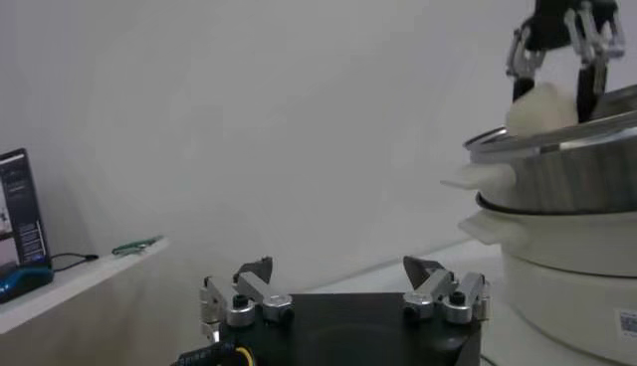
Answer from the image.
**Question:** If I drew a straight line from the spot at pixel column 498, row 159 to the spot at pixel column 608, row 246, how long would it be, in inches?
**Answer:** 4.4 inches.

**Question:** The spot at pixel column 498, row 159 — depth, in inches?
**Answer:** 12.6 inches.

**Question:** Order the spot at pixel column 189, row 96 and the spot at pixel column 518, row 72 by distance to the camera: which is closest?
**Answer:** The spot at pixel column 518, row 72.

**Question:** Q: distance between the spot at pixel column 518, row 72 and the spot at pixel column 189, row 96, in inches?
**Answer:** 22.9 inches.

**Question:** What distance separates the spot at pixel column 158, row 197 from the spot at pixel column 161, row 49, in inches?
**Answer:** 12.0 inches.

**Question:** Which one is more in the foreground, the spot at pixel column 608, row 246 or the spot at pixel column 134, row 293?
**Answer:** The spot at pixel column 608, row 246.

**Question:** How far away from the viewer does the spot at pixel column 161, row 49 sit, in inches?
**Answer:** 26.0 inches.

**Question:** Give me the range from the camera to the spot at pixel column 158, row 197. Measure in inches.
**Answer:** 27.2 inches.

